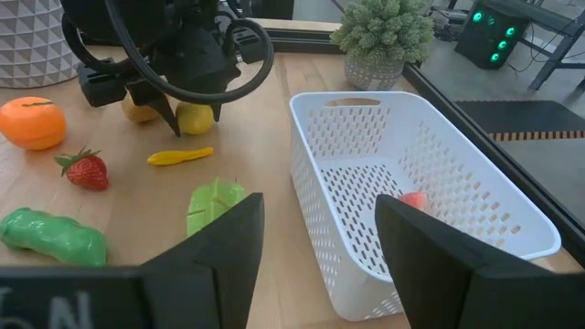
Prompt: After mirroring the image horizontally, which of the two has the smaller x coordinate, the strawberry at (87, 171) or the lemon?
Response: The lemon.

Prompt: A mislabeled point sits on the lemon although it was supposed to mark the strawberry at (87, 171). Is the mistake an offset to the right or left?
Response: Right.

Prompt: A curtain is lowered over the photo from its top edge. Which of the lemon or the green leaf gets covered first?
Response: The lemon.

